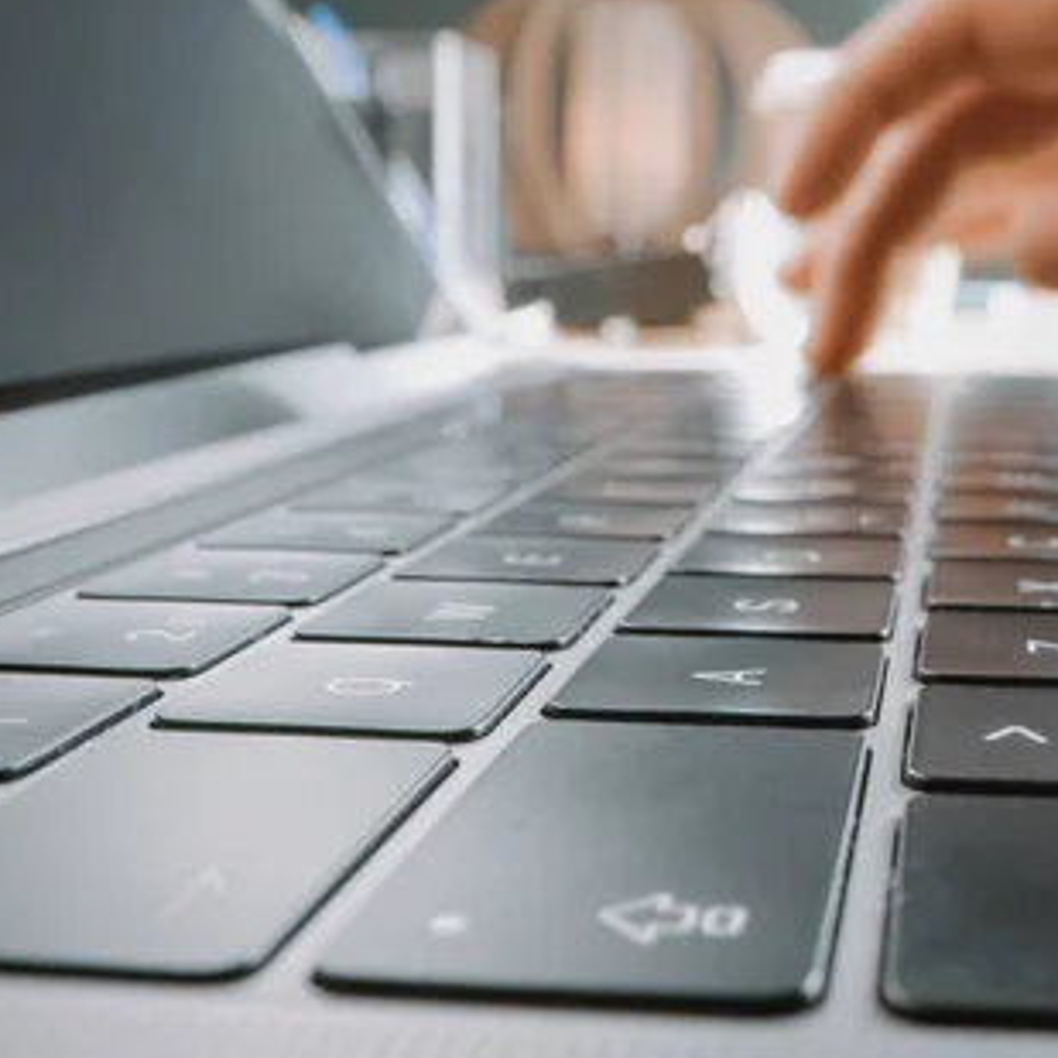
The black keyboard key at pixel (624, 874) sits 9 centimetres from the camera.
